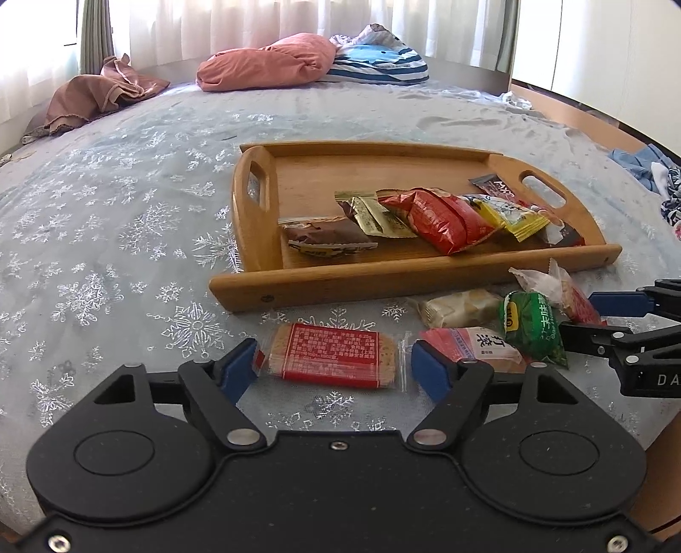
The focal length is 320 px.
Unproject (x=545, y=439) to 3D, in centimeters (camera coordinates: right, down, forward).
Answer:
(4.5, 3.7, 5.1)

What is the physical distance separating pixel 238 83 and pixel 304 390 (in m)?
1.066

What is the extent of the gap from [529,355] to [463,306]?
0.165 feet

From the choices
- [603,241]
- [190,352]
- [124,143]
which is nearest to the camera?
[190,352]

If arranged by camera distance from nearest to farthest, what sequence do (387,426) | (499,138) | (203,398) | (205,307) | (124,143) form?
(203,398) → (387,426) → (205,307) → (124,143) → (499,138)

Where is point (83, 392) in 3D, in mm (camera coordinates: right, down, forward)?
(-138, 67, 121)

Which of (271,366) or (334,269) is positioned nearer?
(271,366)

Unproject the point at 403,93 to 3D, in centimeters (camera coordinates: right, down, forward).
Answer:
(21.5, -58.4, 93.1)

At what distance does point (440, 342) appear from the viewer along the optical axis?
151 millimetres

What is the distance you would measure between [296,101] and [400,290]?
714mm

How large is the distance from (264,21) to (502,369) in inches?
68.55

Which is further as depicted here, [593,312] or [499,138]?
[499,138]

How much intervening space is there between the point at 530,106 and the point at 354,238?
1425 millimetres

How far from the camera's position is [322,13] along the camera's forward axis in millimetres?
1225

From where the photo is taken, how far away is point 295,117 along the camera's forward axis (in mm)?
533

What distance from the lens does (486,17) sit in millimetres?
1237

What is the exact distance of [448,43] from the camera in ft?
4.461

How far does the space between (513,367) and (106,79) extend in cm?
135.1

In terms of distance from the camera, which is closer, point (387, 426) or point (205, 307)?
point (387, 426)

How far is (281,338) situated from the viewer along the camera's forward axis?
0.530 ft

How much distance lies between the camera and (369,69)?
1.119m

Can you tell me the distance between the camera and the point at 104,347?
5.72 inches

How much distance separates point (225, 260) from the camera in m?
0.215
